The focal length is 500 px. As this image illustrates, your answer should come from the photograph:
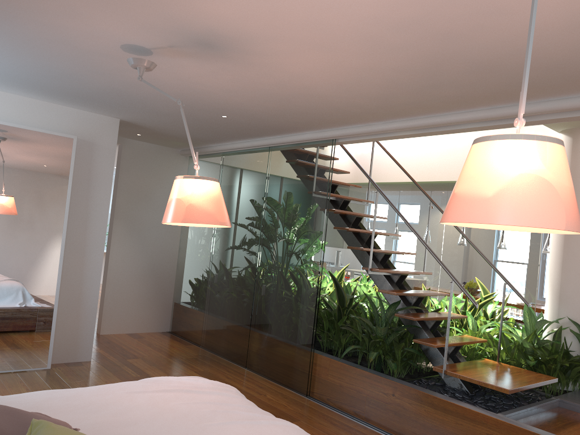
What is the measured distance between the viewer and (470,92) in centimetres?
298

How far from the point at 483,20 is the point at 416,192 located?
15.7 feet

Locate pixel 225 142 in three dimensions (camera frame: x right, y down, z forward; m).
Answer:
(-0.71, -0.83, 5.58)

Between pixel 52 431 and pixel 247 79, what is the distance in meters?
2.33

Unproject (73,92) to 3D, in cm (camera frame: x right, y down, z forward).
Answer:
(-172, -100, 400)

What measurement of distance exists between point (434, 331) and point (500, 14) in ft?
9.51

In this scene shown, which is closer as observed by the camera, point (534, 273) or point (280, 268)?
point (280, 268)

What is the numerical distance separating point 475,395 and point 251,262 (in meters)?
2.47

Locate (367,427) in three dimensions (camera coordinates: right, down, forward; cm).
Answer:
(59, 160, 382)

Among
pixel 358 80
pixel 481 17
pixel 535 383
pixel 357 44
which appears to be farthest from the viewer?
pixel 535 383

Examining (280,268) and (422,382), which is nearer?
(422,382)

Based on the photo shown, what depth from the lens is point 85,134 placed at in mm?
4695

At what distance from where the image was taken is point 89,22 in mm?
2519

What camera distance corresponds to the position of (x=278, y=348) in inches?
187

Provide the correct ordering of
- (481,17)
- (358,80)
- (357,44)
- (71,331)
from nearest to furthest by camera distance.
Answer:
(481,17) → (357,44) → (358,80) → (71,331)

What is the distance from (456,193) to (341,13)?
3.75 ft

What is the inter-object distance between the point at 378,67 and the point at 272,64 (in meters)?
0.59

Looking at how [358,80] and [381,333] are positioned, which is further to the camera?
[381,333]

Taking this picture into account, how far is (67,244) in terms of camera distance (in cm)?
463

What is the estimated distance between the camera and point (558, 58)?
2.35 meters

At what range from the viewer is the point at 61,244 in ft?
14.7

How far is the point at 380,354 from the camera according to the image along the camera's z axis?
13.4ft

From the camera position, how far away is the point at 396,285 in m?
4.48
